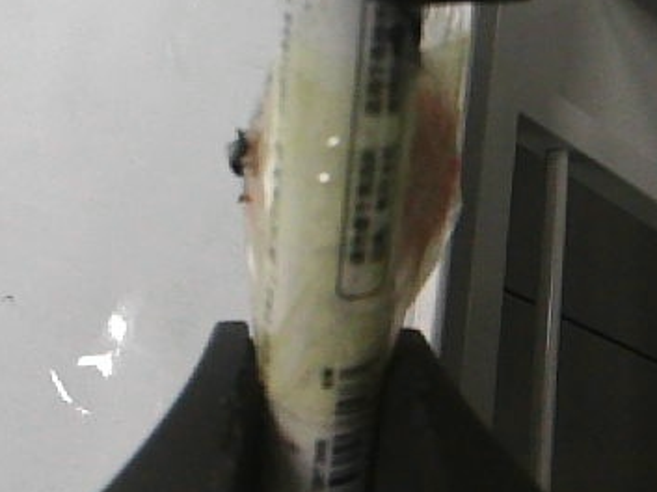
Input: Quick one: the surface at column 637, row 151 or the surface at column 8, row 43, which is farther out from the camera?
Output: The surface at column 637, row 151
Input: Say which is more distant from the camera: the surface at column 49, row 425 or the surface at column 181, row 461.
Output: The surface at column 49, row 425
Input: What depth would a depth sensor at the camera report for the surface at column 2, row 88 in millimetres?
Output: 269mm
Input: How far from the camera would you say the surface at column 107, row 125 is in millimetres?
Output: 274mm
